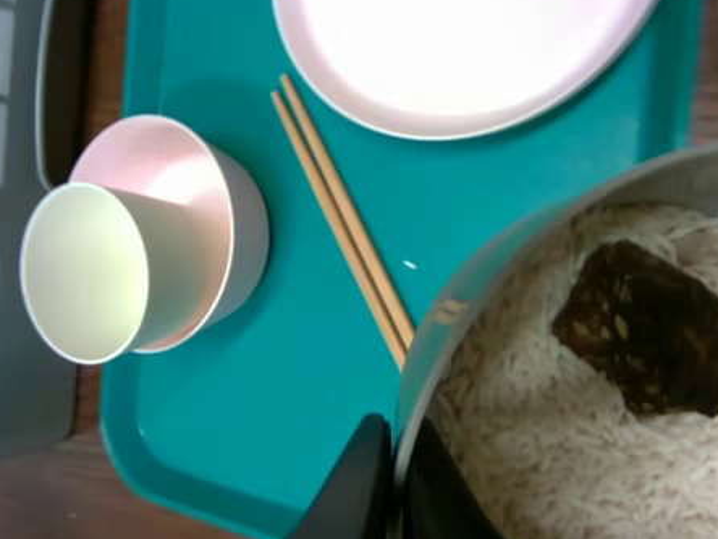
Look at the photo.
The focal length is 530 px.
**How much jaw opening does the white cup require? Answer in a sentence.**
I'd estimate 84 millimeters.

